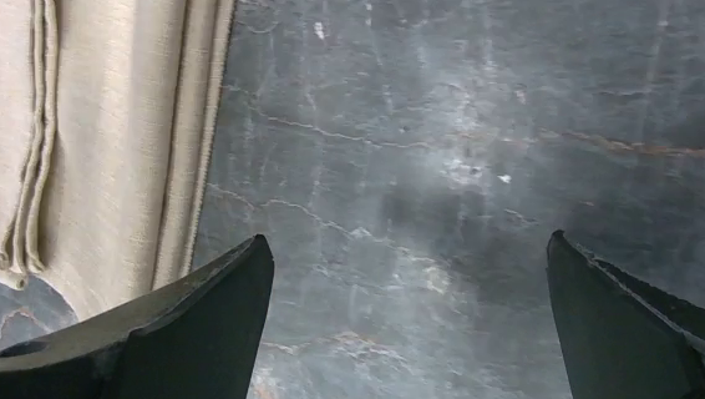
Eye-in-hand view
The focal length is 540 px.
Q: Need to know the nearer one: the spot at [77, 309] or the spot at [207, 170].
(A) the spot at [77, 309]
(B) the spot at [207, 170]
A: B
Q: hey which is further back, the spot at [270, 31] or the spot at [250, 311]
(A) the spot at [250, 311]
(B) the spot at [270, 31]
A: B
Q: So is the spot at [13, 296] further from the camera than 20 inches, would you say?
(A) Yes
(B) No
A: B
Q: Estimate how far from the lens the spot at [394, 96] is.
(A) 6.7 inches
(B) 12.5 inches
A: A
Q: distance from camera to the spot at [274, 119]?
(A) 32.7 inches
(B) 7.8 inches
(C) 16.0 inches
(D) 66.8 inches
A: B
